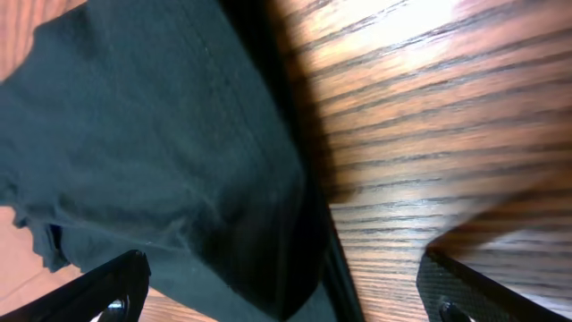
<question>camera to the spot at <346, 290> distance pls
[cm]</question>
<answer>About 12.5 centimetres from the camera.</answer>
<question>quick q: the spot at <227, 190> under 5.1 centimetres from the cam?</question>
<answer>no</answer>
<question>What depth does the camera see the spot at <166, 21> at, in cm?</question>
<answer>Depth: 10.7 centimetres.</answer>
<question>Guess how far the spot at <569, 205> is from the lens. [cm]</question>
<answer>It's roughly 6.6 centimetres from the lens.</answer>
